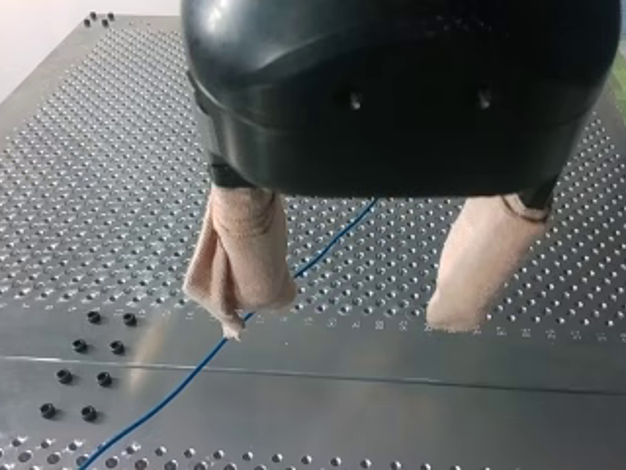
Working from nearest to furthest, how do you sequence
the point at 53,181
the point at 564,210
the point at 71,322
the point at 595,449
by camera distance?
the point at 595,449, the point at 71,322, the point at 564,210, the point at 53,181

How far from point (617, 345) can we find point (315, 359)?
9.50 inches

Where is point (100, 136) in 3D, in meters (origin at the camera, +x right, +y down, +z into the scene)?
(-0.253, -0.118, 0.725)

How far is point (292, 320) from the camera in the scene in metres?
0.495

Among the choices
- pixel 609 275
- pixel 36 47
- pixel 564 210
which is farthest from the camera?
pixel 36 47

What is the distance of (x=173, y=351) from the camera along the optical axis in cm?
47.1

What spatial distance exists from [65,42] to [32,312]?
1.920ft

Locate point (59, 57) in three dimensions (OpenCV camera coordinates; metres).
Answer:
(-0.370, -0.259, 0.896)

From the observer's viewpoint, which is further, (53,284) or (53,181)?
(53,181)

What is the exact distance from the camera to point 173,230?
0.588m

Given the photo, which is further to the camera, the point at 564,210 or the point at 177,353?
the point at 564,210

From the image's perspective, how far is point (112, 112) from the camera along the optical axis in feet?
2.525

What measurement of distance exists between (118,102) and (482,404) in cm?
60.1

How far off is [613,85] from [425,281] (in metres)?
0.489

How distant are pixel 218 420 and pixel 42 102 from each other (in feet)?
1.811

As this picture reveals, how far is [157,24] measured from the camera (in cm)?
99.4

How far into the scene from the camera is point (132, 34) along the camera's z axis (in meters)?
0.966

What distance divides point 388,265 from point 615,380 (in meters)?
0.208

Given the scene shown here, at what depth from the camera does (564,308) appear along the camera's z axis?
0.499 m

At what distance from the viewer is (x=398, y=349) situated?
468 millimetres

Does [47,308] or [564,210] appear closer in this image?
[47,308]

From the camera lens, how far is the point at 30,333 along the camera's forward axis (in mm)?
488

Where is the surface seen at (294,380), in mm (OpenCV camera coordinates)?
(-14, 111, 448)
